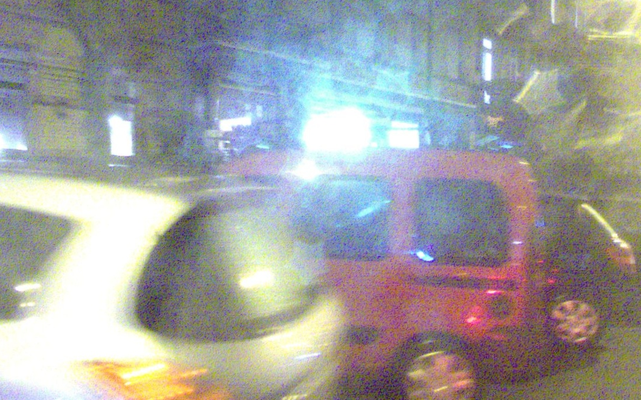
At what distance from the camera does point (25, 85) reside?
35.3ft

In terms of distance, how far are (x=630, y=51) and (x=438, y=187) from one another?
1452 inches

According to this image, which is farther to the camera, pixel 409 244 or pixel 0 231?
pixel 409 244

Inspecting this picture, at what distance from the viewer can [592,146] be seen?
22.1 m

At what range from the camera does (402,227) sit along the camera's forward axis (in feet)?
13.0

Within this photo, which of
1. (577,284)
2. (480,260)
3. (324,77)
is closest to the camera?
(480,260)

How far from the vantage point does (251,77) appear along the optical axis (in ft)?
47.7

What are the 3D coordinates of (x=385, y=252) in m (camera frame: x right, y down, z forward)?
(0.42, 0.33, 3.97)

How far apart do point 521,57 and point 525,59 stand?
20 centimetres

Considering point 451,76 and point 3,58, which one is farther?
point 451,76

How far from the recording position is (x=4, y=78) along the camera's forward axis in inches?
497

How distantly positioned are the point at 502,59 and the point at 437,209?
22.4 metres

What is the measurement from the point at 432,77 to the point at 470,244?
17.8 m

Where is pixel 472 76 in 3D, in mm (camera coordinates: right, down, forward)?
(5588, -4431, 22936)

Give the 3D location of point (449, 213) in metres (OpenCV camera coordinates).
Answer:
(0.82, 0.09, 3.96)

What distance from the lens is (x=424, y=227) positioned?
13.1ft

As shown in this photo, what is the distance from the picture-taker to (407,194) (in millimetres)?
4025

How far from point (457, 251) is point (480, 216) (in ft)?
0.88

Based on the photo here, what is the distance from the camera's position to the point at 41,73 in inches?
426

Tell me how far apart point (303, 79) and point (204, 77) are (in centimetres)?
357

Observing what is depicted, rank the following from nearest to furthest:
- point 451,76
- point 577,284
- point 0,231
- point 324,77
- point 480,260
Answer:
point 0,231 < point 480,260 < point 577,284 < point 324,77 < point 451,76

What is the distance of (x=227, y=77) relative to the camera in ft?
46.2
